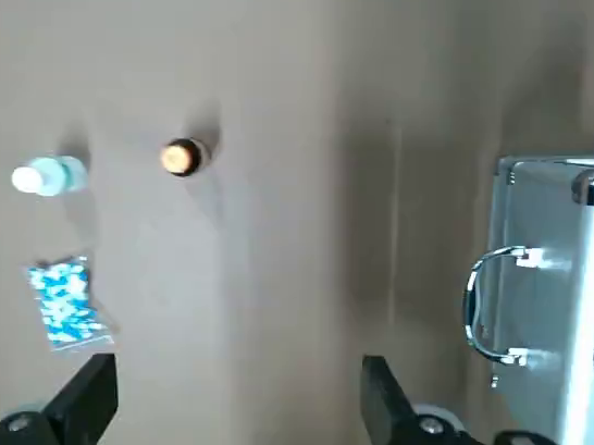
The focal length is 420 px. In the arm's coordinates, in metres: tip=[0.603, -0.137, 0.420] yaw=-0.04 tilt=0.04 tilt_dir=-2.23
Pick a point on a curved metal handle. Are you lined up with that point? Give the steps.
Curved metal handle: pixel (515, 356)
Where the gripper would land: (270, 214)
Gap right in the image ≈ 0.230 m
Gap up in the image ≈ -0.108 m
Image right, in the arm's axes = (cos(yaw), sin(yaw)) = (cos(-0.04), sin(-0.04)) = (0.999, -0.040)
Image up, in the arm's axes = (-sin(yaw), cos(yaw)) = (0.040, 0.999)
Move = gap right × image right + gap up × image up = 0.230 × (0.999, -0.040) + (-0.108) × (0.040, 0.999) = (0.225, -0.117) m
Target = tip + move = (0.603, -0.137) + (0.225, -0.117) = (0.828, -0.254) m
Distance to move = √(0.225² + (-0.117)²) = 0.254 m
Lined up (within 0.02 m)? 0.254 ≥ 0.02, so no
